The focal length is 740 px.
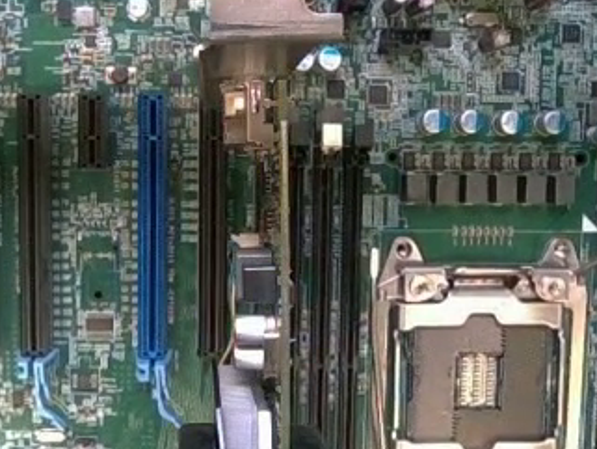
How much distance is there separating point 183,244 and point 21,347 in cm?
6.5

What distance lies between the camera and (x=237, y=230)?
25.3 centimetres

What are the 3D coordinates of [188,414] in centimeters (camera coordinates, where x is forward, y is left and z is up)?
(26.0, 3.9, -6.8)

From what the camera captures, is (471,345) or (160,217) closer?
(160,217)

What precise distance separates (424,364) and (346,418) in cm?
3.3

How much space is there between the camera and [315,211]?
0.840 feet

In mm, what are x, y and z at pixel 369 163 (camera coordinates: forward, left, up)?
(248, -22, 20)

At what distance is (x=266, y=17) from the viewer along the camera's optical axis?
137mm

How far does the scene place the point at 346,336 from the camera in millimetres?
262

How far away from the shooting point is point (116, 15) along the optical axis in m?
0.244

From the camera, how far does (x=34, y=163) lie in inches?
9.27

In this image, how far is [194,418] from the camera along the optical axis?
0.261 m

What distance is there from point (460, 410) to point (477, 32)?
0.132 m

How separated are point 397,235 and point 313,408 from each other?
0.068 m

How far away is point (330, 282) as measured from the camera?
0.857ft

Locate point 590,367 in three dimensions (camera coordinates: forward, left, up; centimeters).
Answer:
(27.9, -10.4, -5.2)

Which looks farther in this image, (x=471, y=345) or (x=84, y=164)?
(x=471, y=345)

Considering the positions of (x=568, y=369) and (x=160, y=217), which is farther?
(x=568, y=369)

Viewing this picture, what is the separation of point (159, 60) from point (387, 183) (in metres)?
0.090

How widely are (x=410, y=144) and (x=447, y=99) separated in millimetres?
20

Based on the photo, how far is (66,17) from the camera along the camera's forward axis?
240 mm
